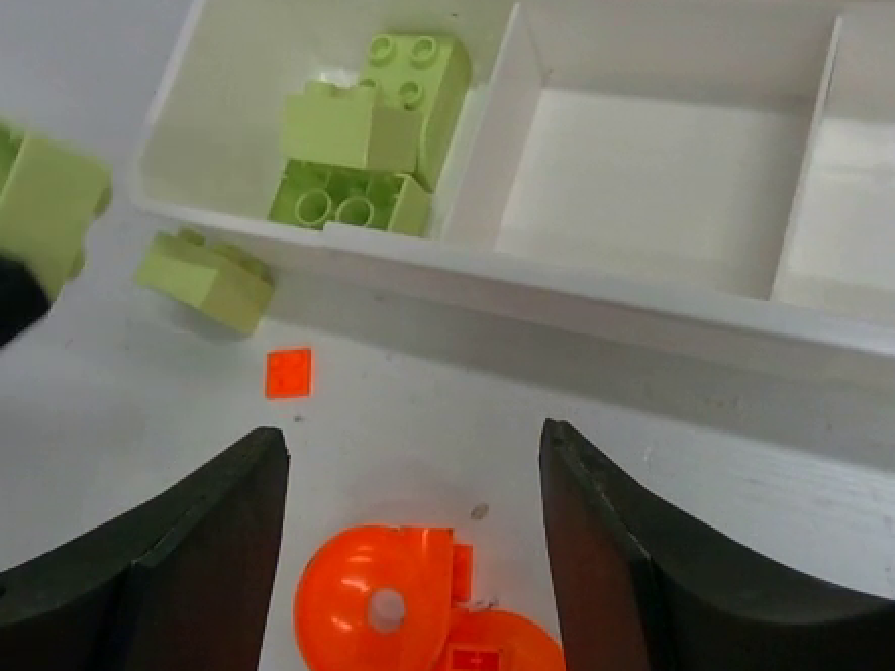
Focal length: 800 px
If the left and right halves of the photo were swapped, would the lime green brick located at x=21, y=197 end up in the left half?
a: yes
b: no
b
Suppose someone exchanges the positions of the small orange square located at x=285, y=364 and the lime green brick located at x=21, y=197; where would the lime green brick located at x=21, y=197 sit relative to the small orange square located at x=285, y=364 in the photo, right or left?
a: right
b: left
a
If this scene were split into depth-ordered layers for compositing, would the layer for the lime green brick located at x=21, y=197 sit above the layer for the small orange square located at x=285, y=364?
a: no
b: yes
b
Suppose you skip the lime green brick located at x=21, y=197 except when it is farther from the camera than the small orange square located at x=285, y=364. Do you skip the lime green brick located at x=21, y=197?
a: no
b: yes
b
